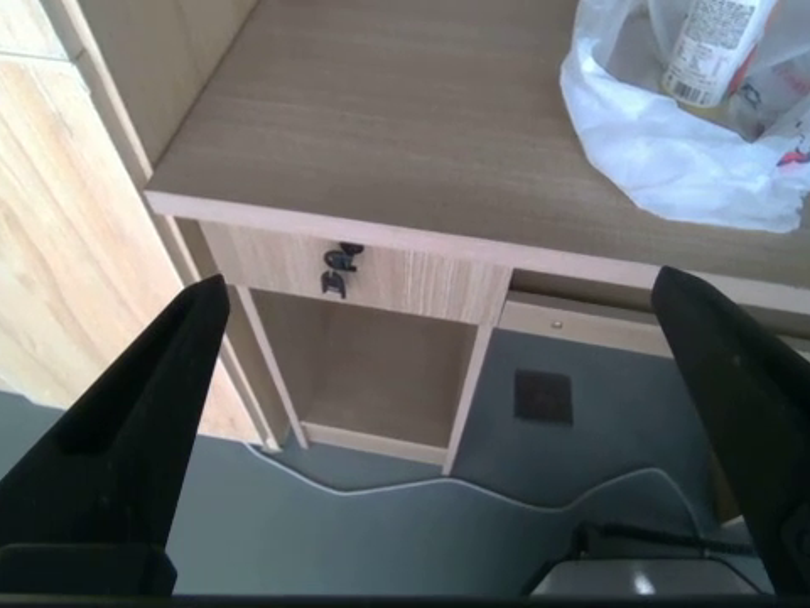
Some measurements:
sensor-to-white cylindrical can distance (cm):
46.9
